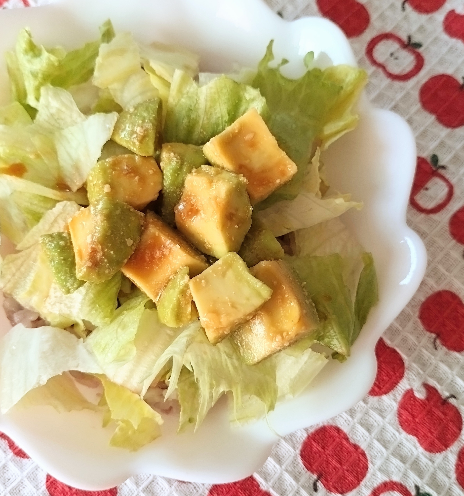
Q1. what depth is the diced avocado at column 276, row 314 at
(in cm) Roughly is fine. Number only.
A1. 25

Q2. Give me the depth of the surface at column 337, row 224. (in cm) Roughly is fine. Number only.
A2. 29

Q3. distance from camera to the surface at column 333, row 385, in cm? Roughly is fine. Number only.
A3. 28

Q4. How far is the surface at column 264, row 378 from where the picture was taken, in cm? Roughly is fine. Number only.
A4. 27

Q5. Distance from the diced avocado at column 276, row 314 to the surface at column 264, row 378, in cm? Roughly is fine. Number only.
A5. 3

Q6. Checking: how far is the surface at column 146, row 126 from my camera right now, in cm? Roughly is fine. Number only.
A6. 27

